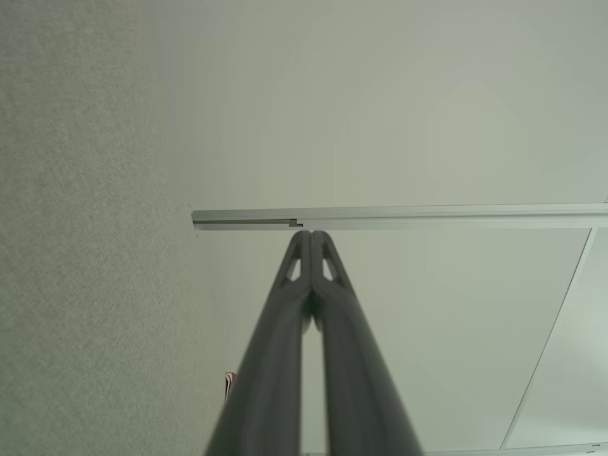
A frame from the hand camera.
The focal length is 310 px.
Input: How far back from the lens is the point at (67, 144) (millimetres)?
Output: approximately 193 mm
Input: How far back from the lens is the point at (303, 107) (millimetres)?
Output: approximately 608 mm
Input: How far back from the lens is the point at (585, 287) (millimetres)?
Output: approximately 769 mm
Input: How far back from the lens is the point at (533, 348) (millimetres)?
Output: approximately 882 mm
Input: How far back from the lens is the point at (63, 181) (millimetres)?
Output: approximately 190 mm
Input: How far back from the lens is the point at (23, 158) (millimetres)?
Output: approximately 164 mm
